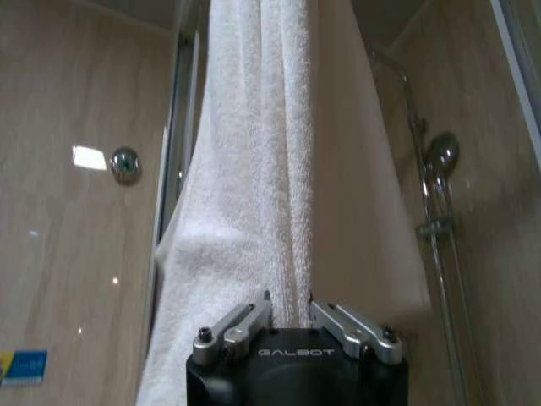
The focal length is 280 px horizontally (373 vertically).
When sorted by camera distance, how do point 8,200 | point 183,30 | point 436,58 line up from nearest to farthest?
point 183,30 < point 8,200 < point 436,58

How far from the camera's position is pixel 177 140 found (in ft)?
2.33

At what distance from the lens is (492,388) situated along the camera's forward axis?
0.74 metres

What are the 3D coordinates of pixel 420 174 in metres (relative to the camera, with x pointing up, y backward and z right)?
(0.090, -1.003, 0.527)

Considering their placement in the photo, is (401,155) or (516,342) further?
(401,155)

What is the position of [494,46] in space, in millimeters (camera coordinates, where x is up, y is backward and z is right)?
(360, -826, 652)

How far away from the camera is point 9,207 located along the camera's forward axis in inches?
31.49

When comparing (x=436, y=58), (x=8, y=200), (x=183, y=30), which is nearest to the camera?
(x=183, y=30)

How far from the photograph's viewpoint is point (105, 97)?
3.196 ft

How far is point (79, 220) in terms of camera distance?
852 mm

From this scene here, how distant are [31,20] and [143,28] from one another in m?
0.35

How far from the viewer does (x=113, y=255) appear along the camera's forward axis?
861mm

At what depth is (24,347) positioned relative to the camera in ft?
2.41

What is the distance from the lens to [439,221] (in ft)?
2.98

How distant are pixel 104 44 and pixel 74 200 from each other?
466mm

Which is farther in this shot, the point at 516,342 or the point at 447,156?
the point at 447,156

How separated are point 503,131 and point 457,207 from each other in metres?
0.20

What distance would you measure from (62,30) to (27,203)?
494 millimetres

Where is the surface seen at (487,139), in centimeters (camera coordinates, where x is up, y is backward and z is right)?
(15.2, -81.9, 62.8)

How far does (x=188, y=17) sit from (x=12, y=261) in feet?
2.33

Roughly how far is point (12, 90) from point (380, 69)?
1.29 m

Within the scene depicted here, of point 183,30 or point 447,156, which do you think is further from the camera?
point 447,156

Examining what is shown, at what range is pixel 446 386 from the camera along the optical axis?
85.3 centimetres
